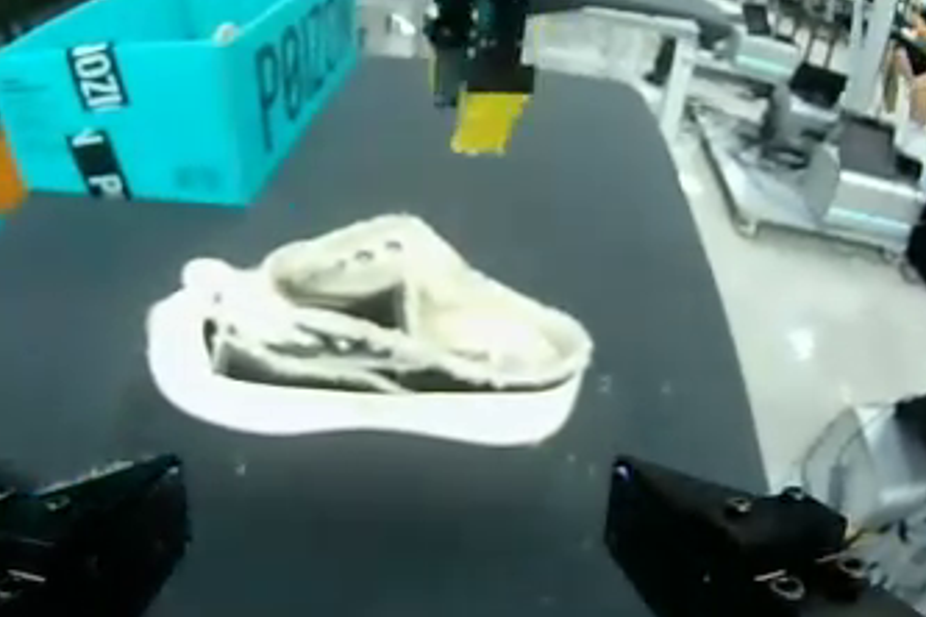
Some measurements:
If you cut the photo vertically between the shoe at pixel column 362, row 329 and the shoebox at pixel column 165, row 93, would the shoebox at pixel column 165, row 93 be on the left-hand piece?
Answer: yes
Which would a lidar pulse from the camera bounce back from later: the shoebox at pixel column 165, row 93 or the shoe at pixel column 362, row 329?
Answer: the shoebox
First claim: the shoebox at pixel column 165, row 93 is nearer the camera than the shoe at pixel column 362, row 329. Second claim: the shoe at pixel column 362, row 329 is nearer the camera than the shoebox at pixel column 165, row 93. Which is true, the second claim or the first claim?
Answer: the second claim
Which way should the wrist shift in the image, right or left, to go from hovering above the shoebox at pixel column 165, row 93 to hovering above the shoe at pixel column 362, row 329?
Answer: right
